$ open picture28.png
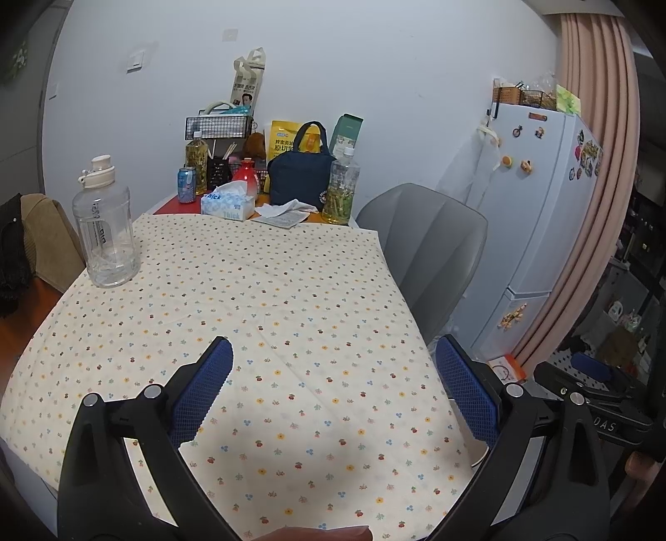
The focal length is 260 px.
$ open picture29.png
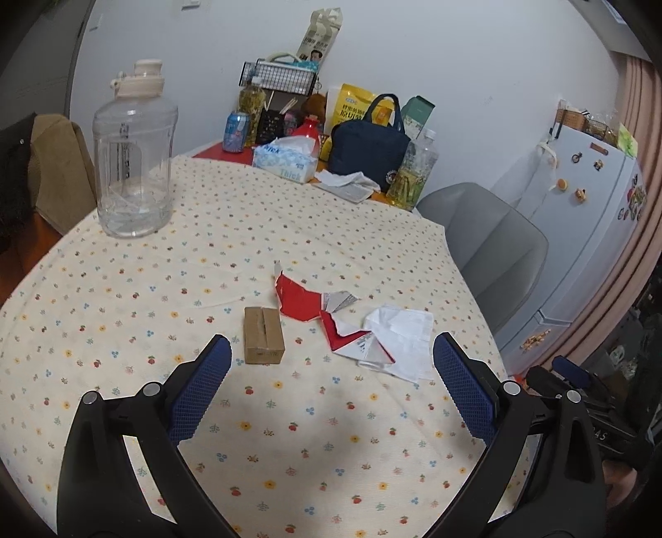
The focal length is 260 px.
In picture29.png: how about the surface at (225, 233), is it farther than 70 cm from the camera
no
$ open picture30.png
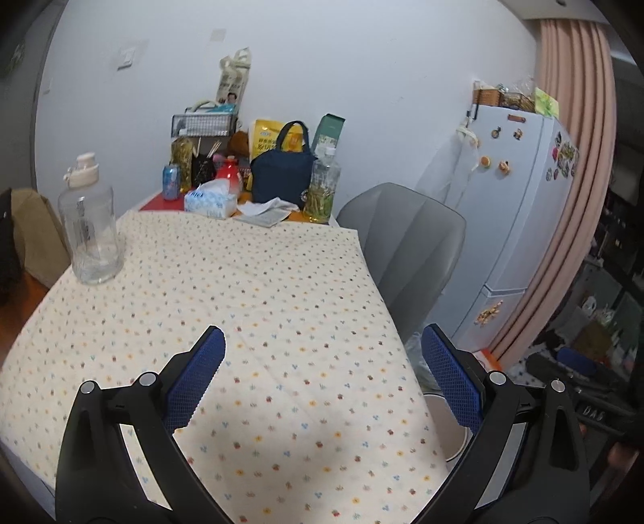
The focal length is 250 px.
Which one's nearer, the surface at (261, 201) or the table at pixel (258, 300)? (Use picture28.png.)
table at pixel (258, 300)
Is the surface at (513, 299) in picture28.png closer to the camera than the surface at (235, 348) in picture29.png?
no
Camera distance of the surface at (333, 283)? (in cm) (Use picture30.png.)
50
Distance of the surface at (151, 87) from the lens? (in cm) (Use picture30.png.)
72
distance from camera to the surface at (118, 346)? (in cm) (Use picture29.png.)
16
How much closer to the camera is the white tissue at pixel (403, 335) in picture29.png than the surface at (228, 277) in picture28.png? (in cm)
17
